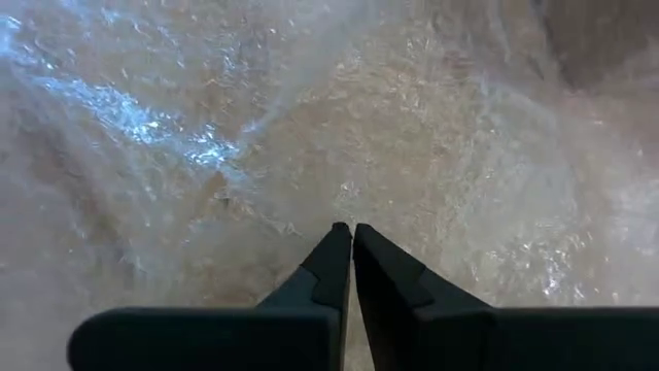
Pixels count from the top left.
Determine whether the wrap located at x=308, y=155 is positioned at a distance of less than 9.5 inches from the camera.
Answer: Yes
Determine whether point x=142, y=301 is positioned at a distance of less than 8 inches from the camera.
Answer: Yes
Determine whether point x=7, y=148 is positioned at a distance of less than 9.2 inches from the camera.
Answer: Yes
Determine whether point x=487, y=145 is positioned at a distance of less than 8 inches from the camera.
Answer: Yes
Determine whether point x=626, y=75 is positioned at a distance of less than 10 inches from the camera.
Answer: Yes
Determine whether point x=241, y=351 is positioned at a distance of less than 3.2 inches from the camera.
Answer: Yes
